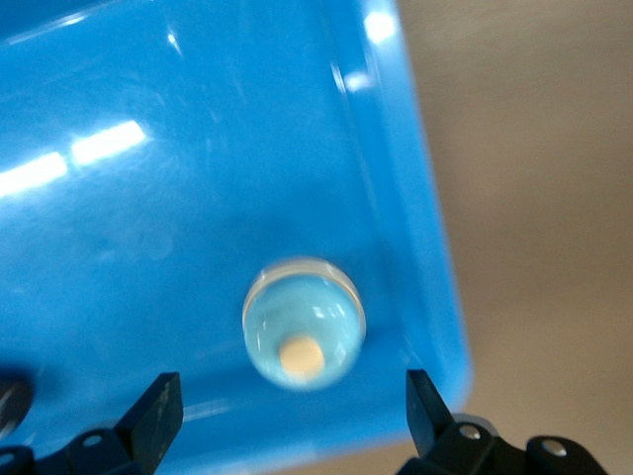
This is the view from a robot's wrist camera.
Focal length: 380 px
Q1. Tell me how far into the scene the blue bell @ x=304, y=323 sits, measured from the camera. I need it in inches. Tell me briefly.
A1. The blue bell @ x=304, y=323 is at a depth of 7.1 in.

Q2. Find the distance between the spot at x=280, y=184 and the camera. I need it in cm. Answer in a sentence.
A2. From the lens, the spot at x=280, y=184 is about 19.5 cm away.

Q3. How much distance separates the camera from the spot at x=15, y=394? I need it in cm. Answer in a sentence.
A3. The camera is separated from the spot at x=15, y=394 by 21.8 cm.

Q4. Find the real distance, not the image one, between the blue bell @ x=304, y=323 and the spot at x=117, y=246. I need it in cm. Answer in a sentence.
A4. In the real scene, the blue bell @ x=304, y=323 and the spot at x=117, y=246 are separated by 11.2 cm, point to point.

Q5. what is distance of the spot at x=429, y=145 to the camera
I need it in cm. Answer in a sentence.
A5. The spot at x=429, y=145 has a depth from the camera of 19.3 cm.

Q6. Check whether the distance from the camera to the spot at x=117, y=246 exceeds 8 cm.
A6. Yes

